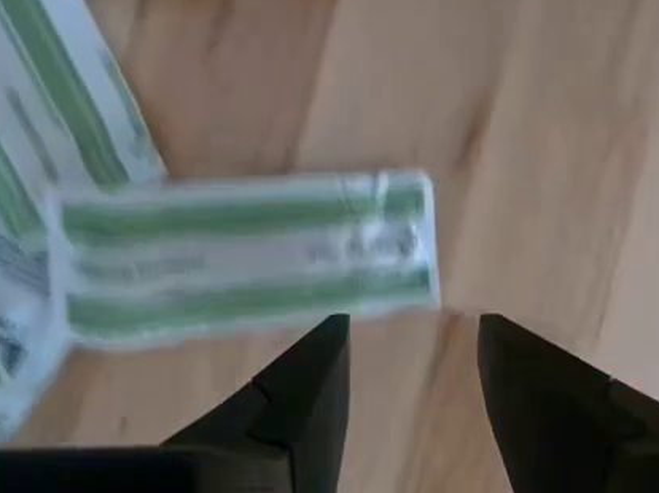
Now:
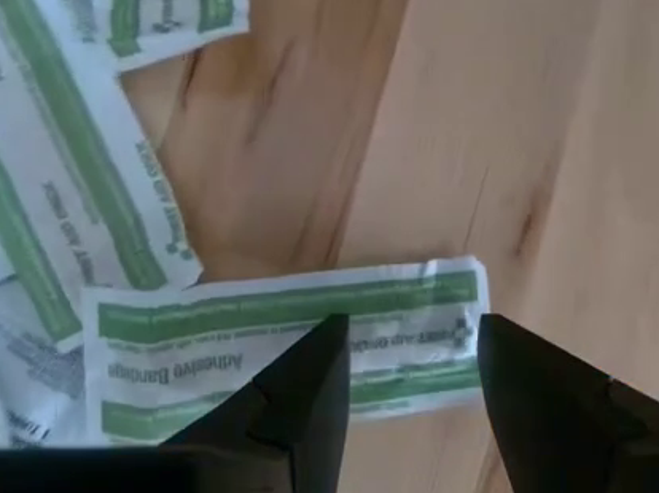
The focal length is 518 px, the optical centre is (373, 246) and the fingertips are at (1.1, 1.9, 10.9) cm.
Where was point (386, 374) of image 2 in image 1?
[338, 276]
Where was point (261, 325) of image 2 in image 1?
[223, 229]
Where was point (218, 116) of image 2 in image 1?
[179, 24]
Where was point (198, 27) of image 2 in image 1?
out of view
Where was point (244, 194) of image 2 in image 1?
[206, 101]
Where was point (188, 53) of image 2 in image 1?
out of view
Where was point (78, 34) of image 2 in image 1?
out of view
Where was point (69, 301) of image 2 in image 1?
[33, 202]
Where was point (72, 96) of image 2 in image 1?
[34, 6]
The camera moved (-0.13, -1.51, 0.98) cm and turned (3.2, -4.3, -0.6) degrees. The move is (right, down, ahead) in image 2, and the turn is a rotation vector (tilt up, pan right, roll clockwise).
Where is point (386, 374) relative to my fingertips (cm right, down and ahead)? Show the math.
In image 1: (338, 276)
Lens distortion: small
With the camera's turn undone = (338, 276) rotated by (-3.2, 4.3, 0.6) degrees = (376, 305)
Shift in y = 305 - 374 = -69 px
Pixels from centre = 305 - 246 = 59 px
Depth = (focal length * move down - pixels from centre * move ahead) / shift = (518 * (-1.51) - 59 * 0.98) / (-69) = (-782.18 - 57.82) / (-69) = -840 / (-69) = 12.2 cm
Right of the camera = (x - centre x) * depth / focal length = (386 - 373) * 12.2 / 518 = 0.3 cm
Down from the camera = (y - centre y) * depth / focal length = (374 - 246) * 12.2 / 518 = 3.0 cm
Offset = (right, down, depth) - fingertips = (0.3, 3.0, 12.2) - (1.1, 1.9, 10.9) = (-0.8, 1.1, 1.3) cm
Is that point where the fingertips would close? maybe
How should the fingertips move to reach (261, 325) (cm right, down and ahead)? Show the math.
In image 1: (223, 229)
Lens distortion: small
With the camera's turn undone = (223, 229) rotated by (-3.2, 4.3, 0.6) degrees = (264, 257)
Shift in y = 257 - 325 = -68 px
Pixels from centre = 257 - 246 = 11 px
Depth = (focal length * move down - pixels from centre * move ahead) / shift = (518 * (-1.51) - 11 * 0.98) / (-68) = (-782.18 - 10.78) / (-68) = -792.96 / (-68) = 11.7 cm
Right of the camera = (x - centre x) * depth / focal length = (261 - 373) * 11.7 / 518 = -2.5 cm
Down from the camera = (y - centre y) * depth / focal length = (325 - 246) * 11.7 / 518 = 1.8 cm
Offset = (right, down, depth) - fingertips = (-2.5, 1.8, 11.7) - (1.1, 1.9, 10.9) = (-3.6, -0.1, 0.8) cm
Is that point where the fingertips would close? maybe
